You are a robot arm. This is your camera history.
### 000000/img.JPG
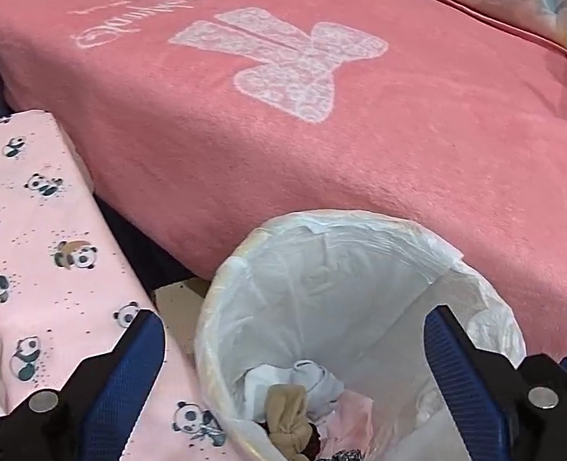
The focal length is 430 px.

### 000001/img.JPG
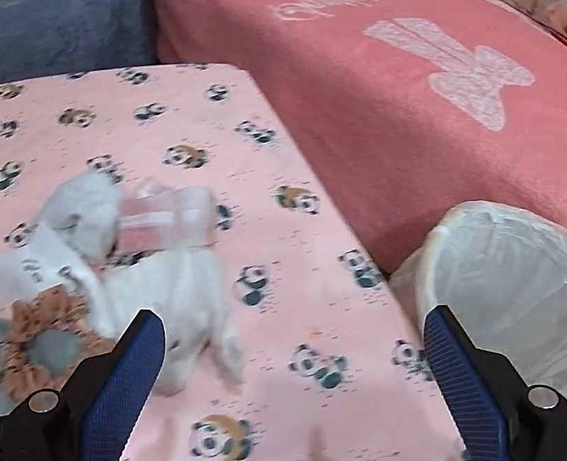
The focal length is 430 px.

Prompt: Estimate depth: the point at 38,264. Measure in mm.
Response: 245 mm

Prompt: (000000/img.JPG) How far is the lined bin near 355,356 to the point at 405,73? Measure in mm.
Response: 356 mm

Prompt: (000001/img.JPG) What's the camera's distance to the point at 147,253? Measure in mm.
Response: 248 mm

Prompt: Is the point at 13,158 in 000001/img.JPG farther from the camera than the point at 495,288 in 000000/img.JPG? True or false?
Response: False

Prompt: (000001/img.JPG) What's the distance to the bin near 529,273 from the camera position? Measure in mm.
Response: 413 mm

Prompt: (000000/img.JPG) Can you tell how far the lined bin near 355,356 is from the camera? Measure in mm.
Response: 476 mm

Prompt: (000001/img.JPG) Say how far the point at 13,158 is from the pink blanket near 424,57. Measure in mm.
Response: 463 mm

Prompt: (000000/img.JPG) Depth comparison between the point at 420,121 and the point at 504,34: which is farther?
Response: The point at 504,34

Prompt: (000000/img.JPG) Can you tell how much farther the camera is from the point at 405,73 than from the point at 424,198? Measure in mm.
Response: 145 mm

